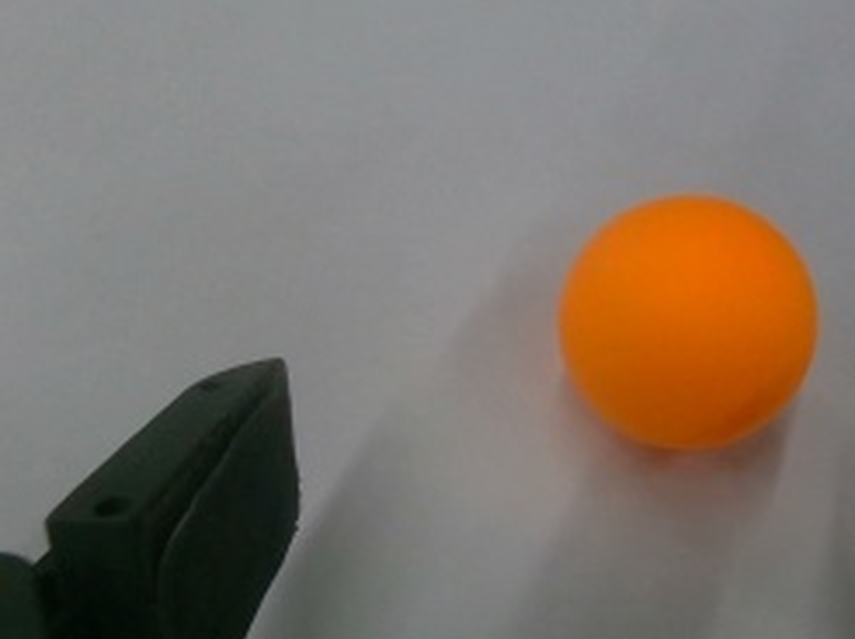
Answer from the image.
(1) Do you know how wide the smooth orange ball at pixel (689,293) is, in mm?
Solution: 37 millimeters
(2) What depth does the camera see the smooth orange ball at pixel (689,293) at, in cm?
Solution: 10.4 centimeters
